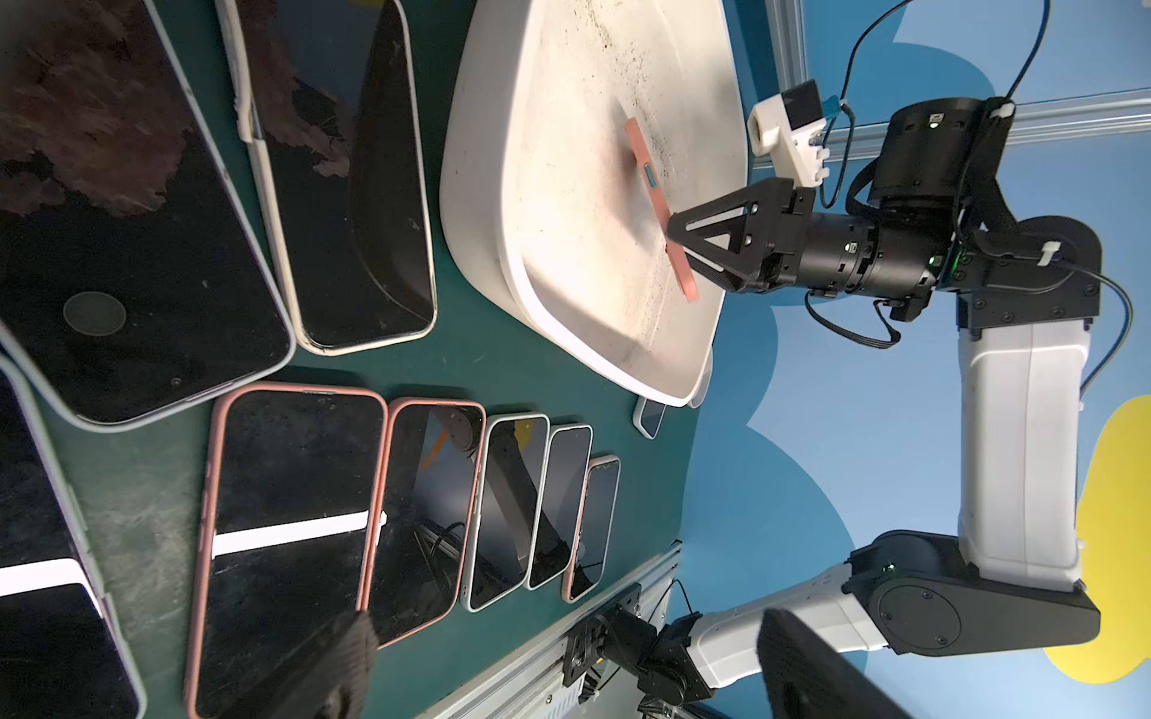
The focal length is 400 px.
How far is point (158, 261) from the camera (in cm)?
14.2
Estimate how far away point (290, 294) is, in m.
0.17
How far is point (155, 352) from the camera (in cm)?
14.5
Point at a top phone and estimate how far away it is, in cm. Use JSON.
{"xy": [318, 56], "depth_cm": 16.9}
